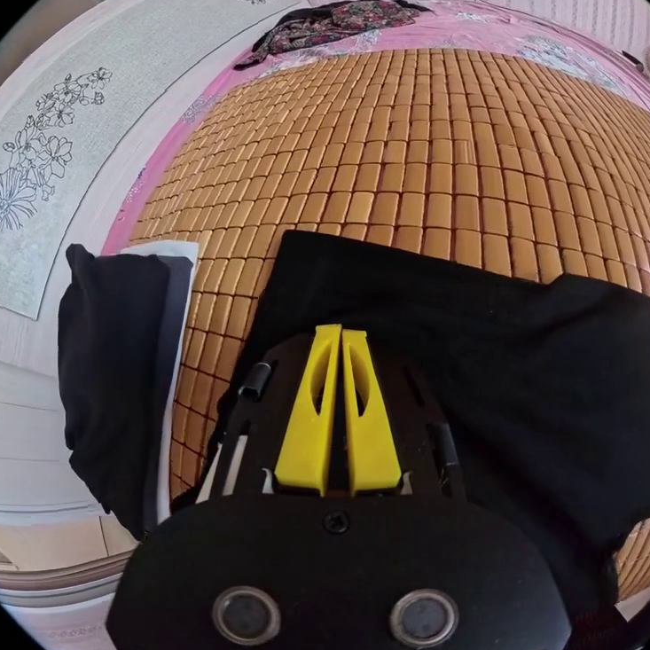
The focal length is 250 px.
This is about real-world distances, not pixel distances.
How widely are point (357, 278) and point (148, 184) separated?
20.41 inches

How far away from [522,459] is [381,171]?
263 mm

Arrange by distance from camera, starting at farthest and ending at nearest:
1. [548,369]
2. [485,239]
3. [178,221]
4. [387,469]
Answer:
[178,221] → [485,239] → [548,369] → [387,469]

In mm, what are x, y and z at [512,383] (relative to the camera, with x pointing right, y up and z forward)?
(121, -38, 131)

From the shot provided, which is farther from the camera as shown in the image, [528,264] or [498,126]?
[498,126]

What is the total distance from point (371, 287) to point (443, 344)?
0.221 feet

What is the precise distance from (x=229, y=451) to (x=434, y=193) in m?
0.226

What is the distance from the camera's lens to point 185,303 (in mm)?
223

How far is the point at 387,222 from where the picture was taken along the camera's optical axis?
0.190 m

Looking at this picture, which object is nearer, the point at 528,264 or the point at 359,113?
the point at 528,264

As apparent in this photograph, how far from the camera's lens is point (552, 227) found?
0.457 feet

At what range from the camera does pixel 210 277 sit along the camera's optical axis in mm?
244

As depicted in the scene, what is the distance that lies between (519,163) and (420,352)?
0.673 feet

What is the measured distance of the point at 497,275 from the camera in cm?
14.6

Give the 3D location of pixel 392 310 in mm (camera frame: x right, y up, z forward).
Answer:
(47, 10, 171)

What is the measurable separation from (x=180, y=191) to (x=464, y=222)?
0.402 meters

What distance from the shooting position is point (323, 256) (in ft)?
0.669

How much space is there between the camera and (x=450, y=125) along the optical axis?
0.195 m

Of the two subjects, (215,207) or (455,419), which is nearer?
(455,419)

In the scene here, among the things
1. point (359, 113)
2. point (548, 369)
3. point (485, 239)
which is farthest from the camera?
point (359, 113)

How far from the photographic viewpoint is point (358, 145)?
225mm

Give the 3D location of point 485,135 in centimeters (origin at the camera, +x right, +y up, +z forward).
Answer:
(16.0, 19.6, 17.7)

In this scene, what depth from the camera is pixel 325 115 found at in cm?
26.2
